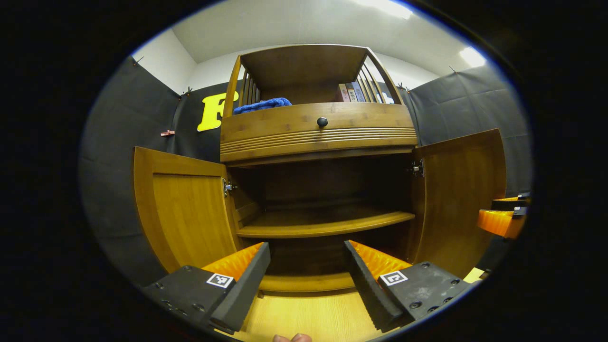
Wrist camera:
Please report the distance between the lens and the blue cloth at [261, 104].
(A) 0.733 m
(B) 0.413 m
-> B
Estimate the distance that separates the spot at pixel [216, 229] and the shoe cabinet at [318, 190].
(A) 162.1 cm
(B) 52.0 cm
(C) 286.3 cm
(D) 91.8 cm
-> B
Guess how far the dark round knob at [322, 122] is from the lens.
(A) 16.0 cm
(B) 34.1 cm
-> B
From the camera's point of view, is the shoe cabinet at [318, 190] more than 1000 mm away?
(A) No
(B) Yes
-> A
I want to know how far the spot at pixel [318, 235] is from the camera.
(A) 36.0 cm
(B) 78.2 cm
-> A
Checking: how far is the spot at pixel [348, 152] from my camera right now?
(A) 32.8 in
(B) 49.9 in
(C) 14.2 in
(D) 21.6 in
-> C
